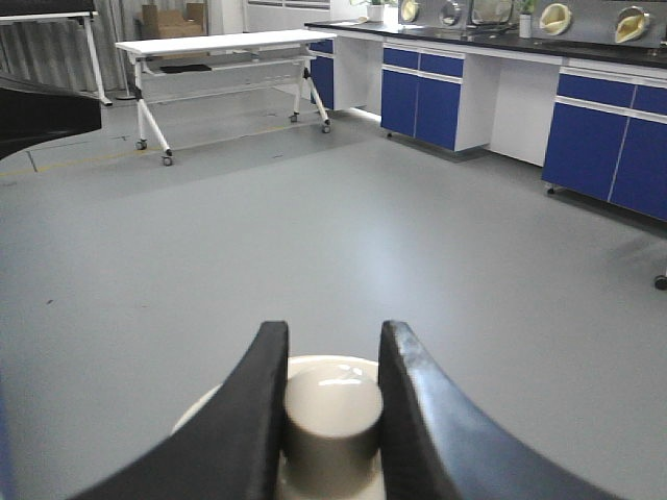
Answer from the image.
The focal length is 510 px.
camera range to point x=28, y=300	1963 millimeters.
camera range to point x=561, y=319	1811 millimeters.
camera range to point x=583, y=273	2090 millimeters.
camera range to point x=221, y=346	1695 millimeters.
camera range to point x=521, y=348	1671 millimeters.
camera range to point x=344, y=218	2617 millimeters.
